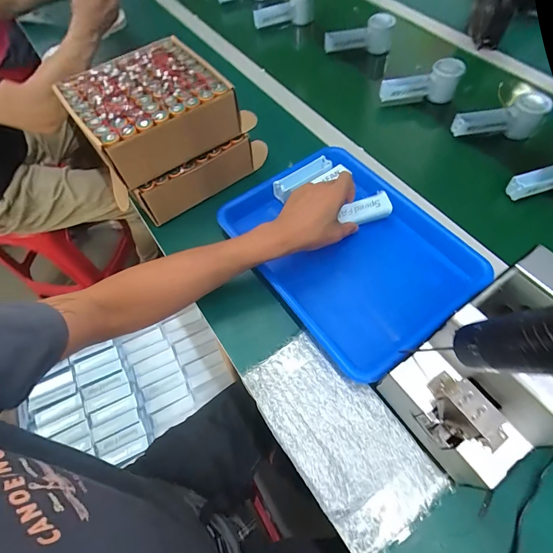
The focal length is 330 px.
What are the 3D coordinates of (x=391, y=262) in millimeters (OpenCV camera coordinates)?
(171, -20, 490)

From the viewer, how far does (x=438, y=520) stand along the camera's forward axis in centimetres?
32.9

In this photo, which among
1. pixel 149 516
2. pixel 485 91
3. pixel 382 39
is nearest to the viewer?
pixel 149 516

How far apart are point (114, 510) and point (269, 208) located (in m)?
0.434

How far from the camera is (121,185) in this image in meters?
0.472

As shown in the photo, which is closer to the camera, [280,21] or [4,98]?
[4,98]

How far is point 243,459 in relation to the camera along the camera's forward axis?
0.549 meters

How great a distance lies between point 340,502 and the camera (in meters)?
0.336

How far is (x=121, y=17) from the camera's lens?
0.798 meters

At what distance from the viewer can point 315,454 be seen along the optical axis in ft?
1.186

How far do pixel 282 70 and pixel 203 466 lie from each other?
1078 mm

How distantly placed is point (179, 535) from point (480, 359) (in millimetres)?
347

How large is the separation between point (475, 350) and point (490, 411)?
0.121 meters

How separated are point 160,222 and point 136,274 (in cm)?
16.0

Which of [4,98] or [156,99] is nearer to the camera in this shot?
[156,99]

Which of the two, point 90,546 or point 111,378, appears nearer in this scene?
point 90,546

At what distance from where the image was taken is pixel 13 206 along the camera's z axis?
2.850ft

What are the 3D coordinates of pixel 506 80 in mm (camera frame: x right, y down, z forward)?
(543, -461, 773)

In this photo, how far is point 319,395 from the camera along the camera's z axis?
0.395 metres

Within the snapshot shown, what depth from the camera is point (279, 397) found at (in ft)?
1.299

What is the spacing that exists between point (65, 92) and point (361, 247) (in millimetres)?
476

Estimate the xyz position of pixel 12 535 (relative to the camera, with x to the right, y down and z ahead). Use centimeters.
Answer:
(-15.5, 15.3, 19.8)

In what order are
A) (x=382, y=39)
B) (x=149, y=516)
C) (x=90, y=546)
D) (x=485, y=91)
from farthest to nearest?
(x=485, y=91)
(x=382, y=39)
(x=149, y=516)
(x=90, y=546)
